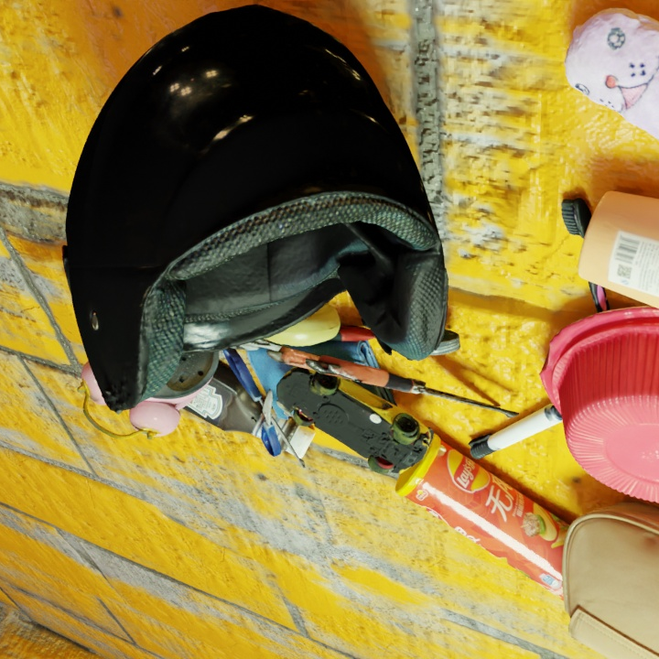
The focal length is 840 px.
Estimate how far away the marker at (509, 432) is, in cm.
77.0
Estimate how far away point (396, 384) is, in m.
0.703
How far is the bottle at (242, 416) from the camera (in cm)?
95.4
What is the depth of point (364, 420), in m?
0.770
